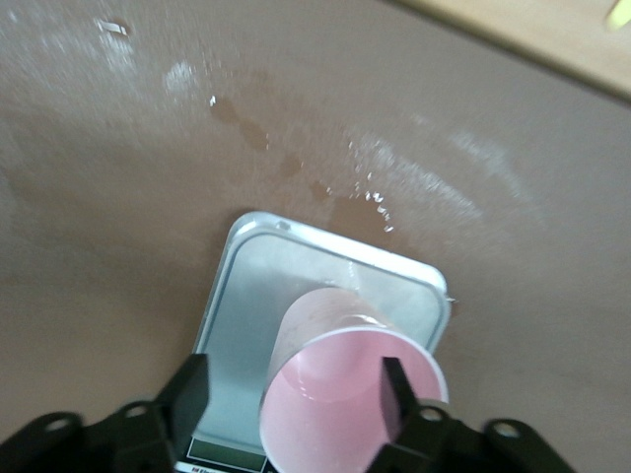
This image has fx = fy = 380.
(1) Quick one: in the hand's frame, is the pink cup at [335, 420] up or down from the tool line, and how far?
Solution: Down 3.3 cm.
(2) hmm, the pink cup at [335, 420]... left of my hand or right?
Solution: Right.
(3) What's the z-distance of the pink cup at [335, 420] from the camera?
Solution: 19.7 cm.
